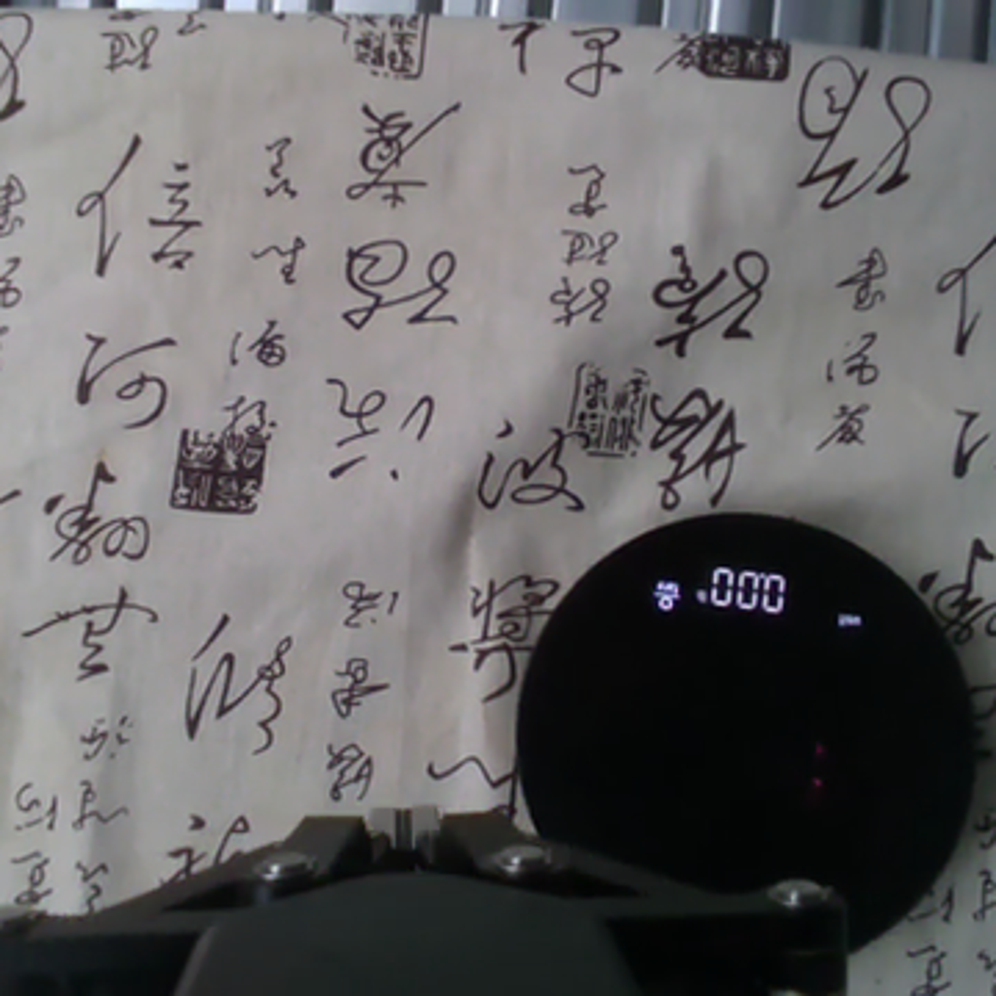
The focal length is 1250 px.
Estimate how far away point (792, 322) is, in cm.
43.0
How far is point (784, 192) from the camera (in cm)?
42.4
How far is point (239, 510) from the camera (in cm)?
43.4
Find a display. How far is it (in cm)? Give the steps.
Position in the image: (745, 745)
Edge pixels: (544, 632), (969, 783)
Size in the image = sqrt((969 - 544)**2 + (783 - 632)**2) = 451 px
True size ~ 14.3 cm
Depth = focal length * true size / size in the image = 1250 * 14.3 / 451 = 39.6 cm
